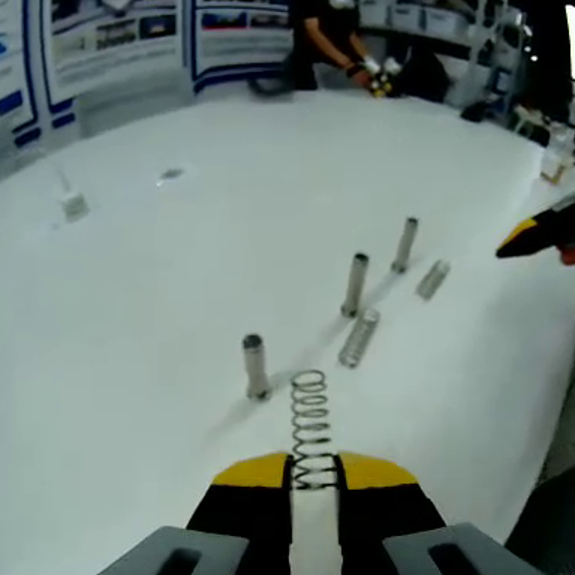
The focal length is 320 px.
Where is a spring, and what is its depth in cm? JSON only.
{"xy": [303, 394], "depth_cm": 21.3}
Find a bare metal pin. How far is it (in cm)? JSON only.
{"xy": [399, 267], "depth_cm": 30.7}
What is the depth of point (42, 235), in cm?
33.6
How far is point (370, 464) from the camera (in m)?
0.091
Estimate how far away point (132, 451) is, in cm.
17.2
